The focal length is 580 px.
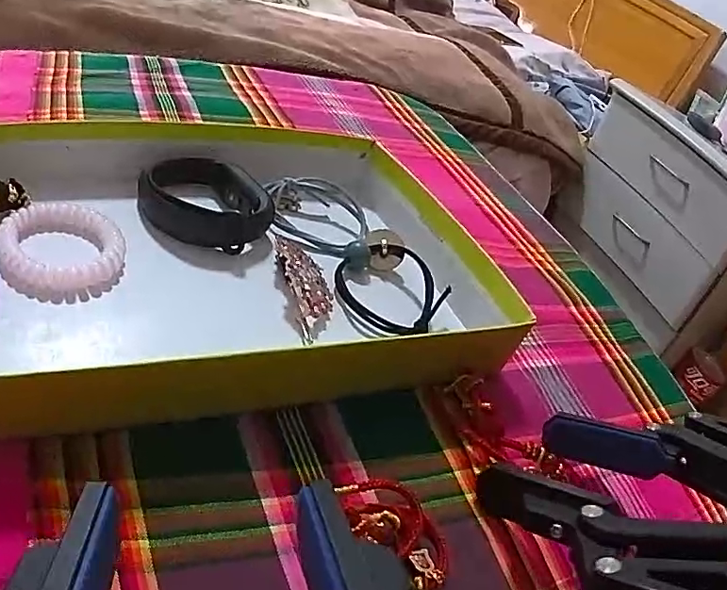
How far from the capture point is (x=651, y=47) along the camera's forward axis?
1329 millimetres

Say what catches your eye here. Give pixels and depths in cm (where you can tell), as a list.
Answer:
- pink coil tie (58, 250)
- jewelled clip (304, 280): 24.9 cm
- black band (206, 204)
- yellow-rimmed tray (124, 408): 15.6 cm

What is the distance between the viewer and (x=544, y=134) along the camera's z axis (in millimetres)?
1042

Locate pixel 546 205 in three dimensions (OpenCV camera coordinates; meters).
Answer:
(0.376, -0.180, 1.127)

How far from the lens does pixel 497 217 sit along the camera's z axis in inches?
15.77

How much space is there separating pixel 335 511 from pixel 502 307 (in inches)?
6.78

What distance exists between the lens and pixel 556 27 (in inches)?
62.82

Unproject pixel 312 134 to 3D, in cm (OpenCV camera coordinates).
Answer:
(-2.5, -8.8, 30.9)

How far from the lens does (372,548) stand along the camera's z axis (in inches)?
3.74

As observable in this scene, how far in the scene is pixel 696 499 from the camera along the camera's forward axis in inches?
10.07

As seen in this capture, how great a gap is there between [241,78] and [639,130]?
0.883 meters

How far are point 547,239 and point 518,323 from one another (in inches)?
6.85

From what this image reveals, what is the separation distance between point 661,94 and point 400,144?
49.01 inches

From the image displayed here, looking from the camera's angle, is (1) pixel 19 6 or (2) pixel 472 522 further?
(1) pixel 19 6

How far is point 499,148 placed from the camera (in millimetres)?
991

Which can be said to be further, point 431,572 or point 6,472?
point 431,572

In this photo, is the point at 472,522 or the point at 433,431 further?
the point at 433,431

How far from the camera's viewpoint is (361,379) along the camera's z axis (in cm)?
20.4
